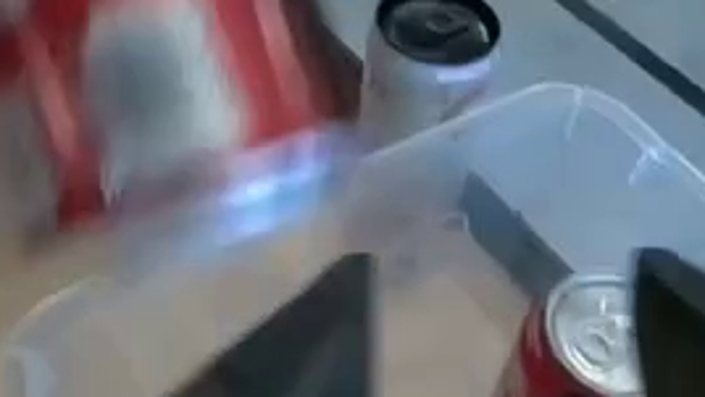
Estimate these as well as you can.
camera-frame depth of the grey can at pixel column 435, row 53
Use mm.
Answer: 351 millimetres
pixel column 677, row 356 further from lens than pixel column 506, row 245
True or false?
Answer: false
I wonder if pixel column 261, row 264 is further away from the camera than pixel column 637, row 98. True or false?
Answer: false
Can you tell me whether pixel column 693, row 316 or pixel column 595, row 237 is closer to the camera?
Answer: pixel column 693, row 316
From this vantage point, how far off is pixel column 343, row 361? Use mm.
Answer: 86 millimetres
